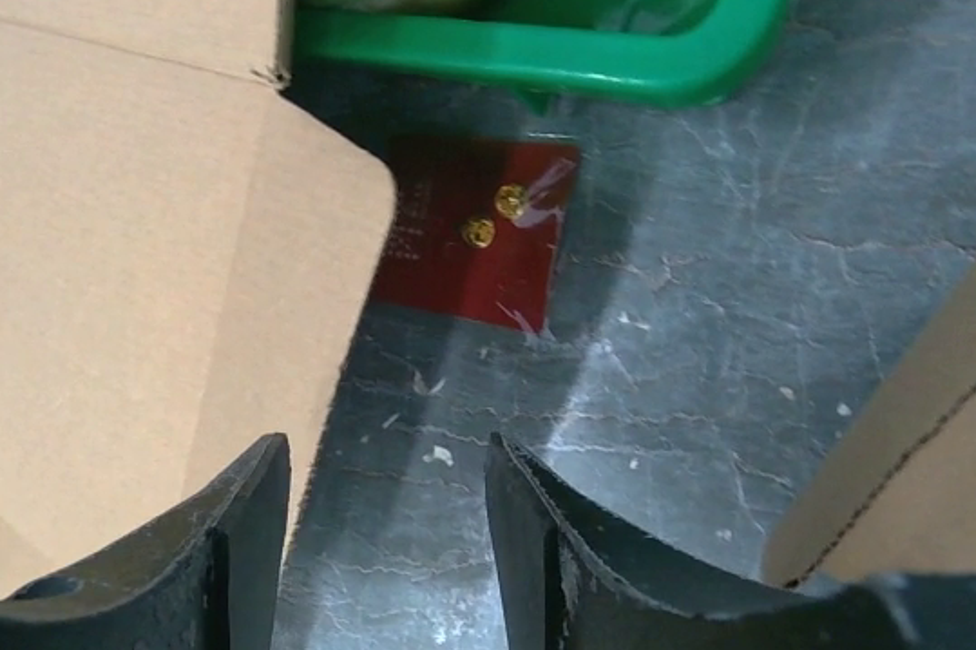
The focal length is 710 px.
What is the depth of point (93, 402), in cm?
23.5
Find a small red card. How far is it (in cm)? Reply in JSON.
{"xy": [473, 241], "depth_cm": 23.2}
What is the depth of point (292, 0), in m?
0.180
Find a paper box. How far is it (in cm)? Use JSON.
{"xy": [98, 254], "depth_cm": 22.9}
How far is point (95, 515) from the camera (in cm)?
23.8
